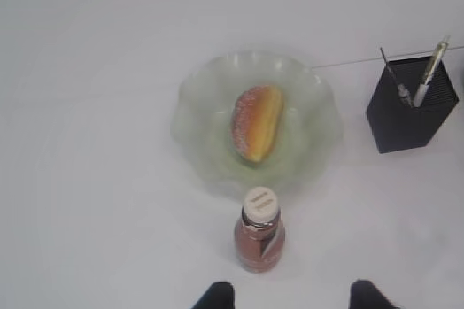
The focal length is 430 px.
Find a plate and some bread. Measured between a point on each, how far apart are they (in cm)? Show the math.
Plate: pixel (310, 130), depth ≈ 60.0 cm
Bread: pixel (259, 106), depth ≈ 55.6 cm
Offset across the image ≈ 7.2 cm
Depth offset = 60.0 − 55.6 = 4.4 cm
Straight-line distance = √(offset across the image² + depth offset²) = √(7.2² + 4.4²) = 8.4 cm
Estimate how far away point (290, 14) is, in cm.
70.3
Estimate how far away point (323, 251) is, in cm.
54.9
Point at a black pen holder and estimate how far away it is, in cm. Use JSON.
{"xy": [400, 126], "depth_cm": 54.7}
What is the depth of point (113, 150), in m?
0.586
